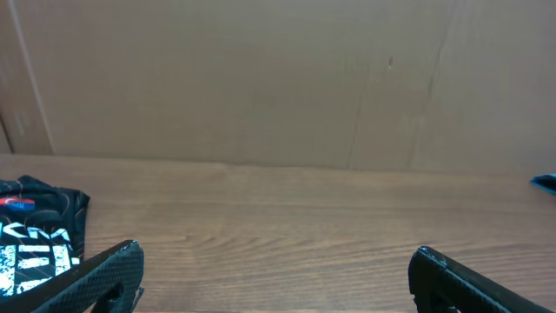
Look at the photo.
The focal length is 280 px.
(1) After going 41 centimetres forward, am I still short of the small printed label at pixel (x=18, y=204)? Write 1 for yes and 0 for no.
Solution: 0
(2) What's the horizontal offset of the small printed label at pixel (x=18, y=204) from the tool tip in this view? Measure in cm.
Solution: Left 30.5 centimetres.
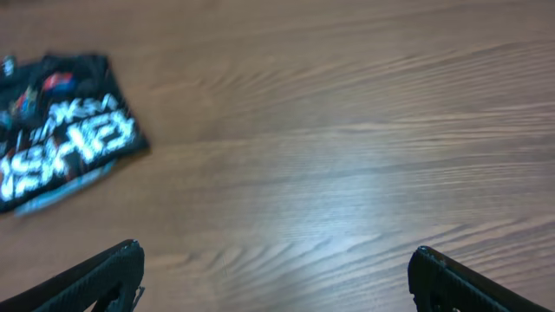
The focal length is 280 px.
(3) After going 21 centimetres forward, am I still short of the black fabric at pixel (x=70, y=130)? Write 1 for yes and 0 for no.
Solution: 1
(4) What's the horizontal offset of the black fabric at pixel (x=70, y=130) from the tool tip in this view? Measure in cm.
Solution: Left 27.1 centimetres.
